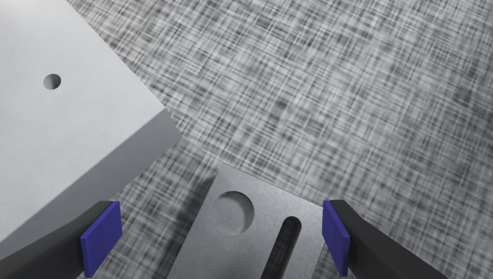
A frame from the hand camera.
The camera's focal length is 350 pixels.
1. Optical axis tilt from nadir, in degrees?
16 degrees
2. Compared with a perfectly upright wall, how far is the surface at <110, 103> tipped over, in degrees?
90 degrees
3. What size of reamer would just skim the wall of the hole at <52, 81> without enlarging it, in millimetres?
9 millimeters
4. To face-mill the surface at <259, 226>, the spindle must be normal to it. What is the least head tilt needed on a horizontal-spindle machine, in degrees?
90 degrees
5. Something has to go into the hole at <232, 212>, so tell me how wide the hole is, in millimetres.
24 millimeters
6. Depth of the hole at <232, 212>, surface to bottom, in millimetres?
9 millimeters
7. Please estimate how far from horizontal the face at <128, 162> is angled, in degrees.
90 degrees
